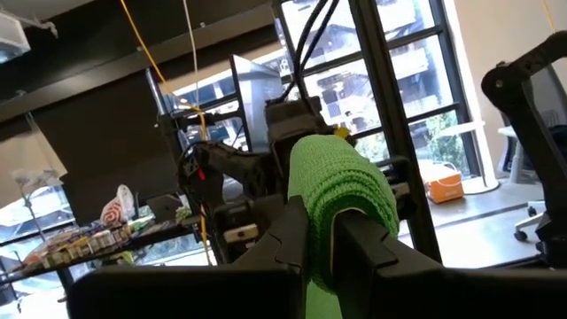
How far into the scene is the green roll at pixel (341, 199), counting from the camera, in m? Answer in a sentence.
The estimated depth of the green roll at pixel (341, 199) from the camera is 0.09 metres.
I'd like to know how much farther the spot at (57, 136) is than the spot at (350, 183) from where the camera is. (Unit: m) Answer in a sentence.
The front-to-back separation from the spot at (350, 183) back to the spot at (57, 136) is 3.15 metres.
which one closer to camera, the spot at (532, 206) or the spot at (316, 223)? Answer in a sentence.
Checking the spot at (532, 206) against the spot at (316, 223), the one with less depth is the spot at (316, 223).
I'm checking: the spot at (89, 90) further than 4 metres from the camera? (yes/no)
no
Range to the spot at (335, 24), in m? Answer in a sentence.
The estimated depth of the spot at (335, 24) from the camera is 2.81 metres.
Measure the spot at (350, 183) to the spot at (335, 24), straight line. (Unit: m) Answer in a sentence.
distance from the spot at (350, 183) to the spot at (335, 24) is roughly 3.08 metres
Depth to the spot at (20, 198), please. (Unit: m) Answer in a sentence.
The spot at (20, 198) has a depth from the camera of 3.32 metres.
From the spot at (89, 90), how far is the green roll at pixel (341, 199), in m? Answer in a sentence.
The distance separating the spot at (89, 90) and the green roll at pixel (341, 199) is roughly 3.80 metres.
